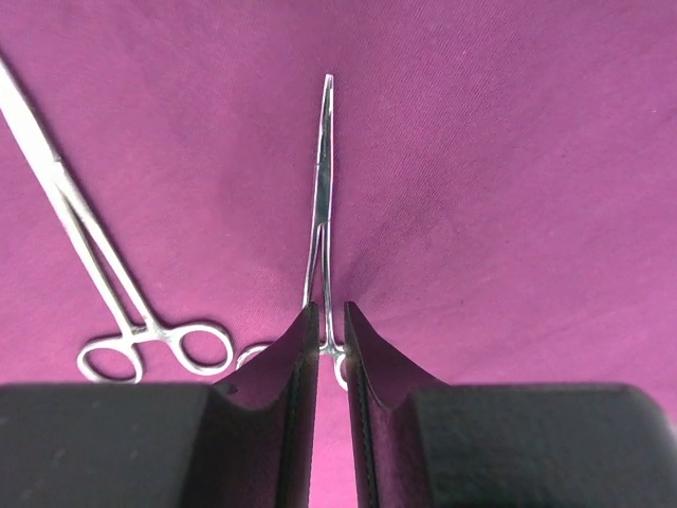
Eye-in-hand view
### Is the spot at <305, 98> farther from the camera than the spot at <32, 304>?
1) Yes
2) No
2

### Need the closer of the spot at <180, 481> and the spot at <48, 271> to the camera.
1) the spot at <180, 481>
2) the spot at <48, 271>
1

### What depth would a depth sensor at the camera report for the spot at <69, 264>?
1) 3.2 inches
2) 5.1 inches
2

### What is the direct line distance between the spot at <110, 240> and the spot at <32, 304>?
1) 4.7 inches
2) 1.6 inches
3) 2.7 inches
2

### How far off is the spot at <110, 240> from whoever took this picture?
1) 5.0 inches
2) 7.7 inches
1

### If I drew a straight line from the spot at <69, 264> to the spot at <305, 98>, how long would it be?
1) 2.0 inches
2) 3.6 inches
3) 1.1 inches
2

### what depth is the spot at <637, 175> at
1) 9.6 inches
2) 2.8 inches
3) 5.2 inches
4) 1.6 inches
3

